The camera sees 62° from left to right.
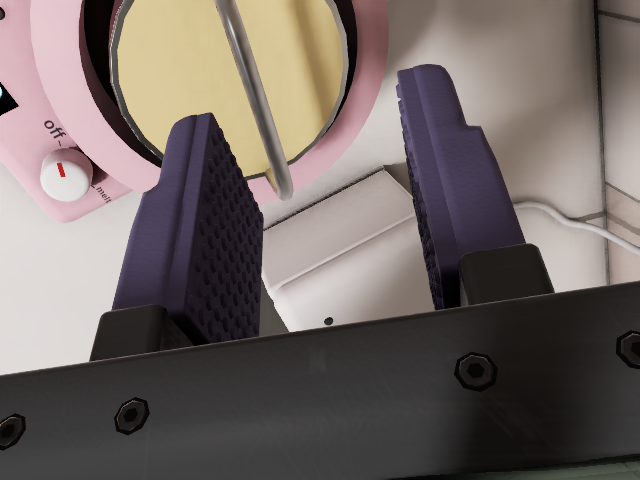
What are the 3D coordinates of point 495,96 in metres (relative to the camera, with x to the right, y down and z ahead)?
(0.126, -0.103, 0.382)

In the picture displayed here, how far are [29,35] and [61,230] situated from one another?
130mm

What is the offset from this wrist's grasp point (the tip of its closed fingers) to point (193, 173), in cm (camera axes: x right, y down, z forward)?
(-2.6, 0.8, -2.3)

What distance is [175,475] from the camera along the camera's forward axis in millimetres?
62

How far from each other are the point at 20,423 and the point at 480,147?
8.2 centimetres

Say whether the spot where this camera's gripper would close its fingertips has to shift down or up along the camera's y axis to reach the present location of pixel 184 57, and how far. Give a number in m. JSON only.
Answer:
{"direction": "up", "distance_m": 0.046}

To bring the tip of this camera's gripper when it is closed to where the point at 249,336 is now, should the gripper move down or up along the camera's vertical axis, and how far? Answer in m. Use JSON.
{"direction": "down", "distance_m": 0.042}

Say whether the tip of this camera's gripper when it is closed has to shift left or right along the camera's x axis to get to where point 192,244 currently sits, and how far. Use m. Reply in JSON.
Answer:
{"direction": "left", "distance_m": 0.023}

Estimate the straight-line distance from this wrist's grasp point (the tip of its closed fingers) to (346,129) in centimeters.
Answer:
12.6

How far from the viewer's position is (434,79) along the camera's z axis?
0.106m

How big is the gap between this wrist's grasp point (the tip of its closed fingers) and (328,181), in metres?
0.247

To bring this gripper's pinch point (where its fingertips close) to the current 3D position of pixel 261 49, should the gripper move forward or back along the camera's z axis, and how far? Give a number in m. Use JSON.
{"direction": "forward", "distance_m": 0.072}

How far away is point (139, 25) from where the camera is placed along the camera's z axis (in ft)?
0.607

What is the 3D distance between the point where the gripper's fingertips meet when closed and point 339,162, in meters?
0.243

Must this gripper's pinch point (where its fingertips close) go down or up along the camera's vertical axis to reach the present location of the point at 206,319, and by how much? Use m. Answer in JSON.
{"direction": "down", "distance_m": 0.035}

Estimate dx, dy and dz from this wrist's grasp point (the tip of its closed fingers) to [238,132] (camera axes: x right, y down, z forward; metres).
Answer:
(-0.033, -0.023, 0.086)

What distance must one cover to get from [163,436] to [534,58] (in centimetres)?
38.6

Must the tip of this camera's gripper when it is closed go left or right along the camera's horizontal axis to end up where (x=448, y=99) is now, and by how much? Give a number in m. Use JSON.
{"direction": "right", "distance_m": 0.024}

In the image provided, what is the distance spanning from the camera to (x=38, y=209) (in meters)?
0.323

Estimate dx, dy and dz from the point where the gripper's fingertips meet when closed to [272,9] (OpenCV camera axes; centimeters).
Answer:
(-1.8, -6.4, 6.6)
